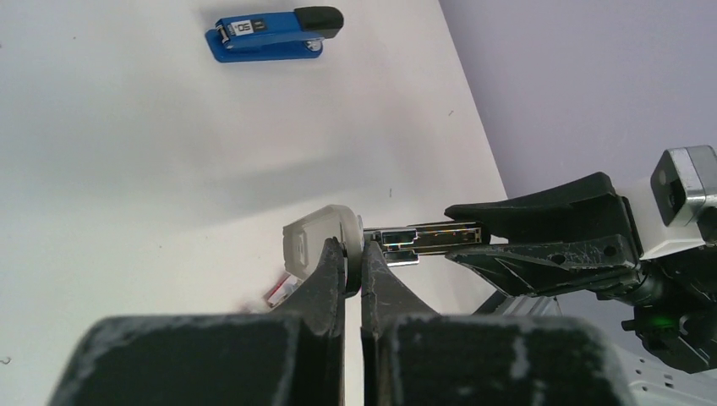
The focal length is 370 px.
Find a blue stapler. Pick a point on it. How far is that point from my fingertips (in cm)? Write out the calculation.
Where the fingertips would meet: pixel (356, 248), depth ≈ 14.9 cm
Blue stapler: pixel (270, 35), depth ≈ 36.4 cm
Forward = object depth - fingertip depth = 36.4 - 14.9 = 21.5 cm
Right of the fingertips ≈ -9.0 cm
Down from the fingertips ≈ -18.8 cm
Distance = √(forward² + right² + down²) = √(21.5² + (-9.0)² + (-18.8)²) = 29.9 cm
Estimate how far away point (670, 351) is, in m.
0.319
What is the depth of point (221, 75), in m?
0.360
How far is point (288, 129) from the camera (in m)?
0.402
